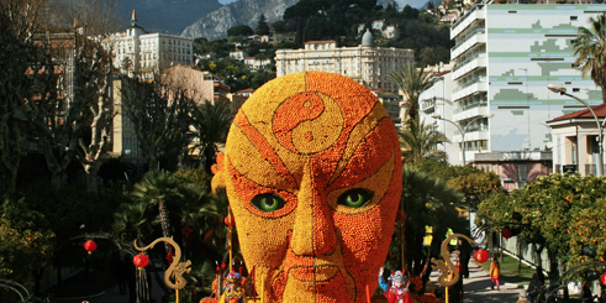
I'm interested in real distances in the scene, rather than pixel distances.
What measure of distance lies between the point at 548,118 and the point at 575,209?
35.9m

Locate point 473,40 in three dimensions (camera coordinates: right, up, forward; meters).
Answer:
(15.44, 10.07, 49.17)

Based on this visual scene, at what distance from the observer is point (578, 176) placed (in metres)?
17.7

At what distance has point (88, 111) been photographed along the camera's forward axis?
29.3 metres

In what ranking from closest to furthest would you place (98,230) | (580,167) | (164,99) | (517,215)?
(517,215) → (98,230) → (580,167) → (164,99)

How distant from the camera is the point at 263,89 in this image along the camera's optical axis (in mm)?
13254

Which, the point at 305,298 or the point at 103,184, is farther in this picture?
the point at 103,184

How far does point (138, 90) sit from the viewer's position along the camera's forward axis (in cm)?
3856

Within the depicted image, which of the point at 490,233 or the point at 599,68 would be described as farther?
the point at 599,68

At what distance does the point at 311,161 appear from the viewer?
12312mm

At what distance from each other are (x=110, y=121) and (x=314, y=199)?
23804mm

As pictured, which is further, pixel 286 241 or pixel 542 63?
pixel 542 63

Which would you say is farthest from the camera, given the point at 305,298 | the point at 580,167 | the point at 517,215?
the point at 580,167

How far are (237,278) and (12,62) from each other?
57.7ft

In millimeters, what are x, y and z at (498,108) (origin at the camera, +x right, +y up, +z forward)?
(17087, 3782, 47472)

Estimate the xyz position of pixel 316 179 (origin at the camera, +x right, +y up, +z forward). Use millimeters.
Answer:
(310, -646, 12427)

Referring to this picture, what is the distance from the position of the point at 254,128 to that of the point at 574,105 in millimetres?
43035

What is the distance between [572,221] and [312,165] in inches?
302

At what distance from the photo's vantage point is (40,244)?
1638 cm

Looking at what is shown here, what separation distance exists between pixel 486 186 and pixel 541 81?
2038 cm

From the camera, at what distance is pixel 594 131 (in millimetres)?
31241

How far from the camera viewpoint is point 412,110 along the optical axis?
1677 inches

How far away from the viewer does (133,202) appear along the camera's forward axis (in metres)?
19.4
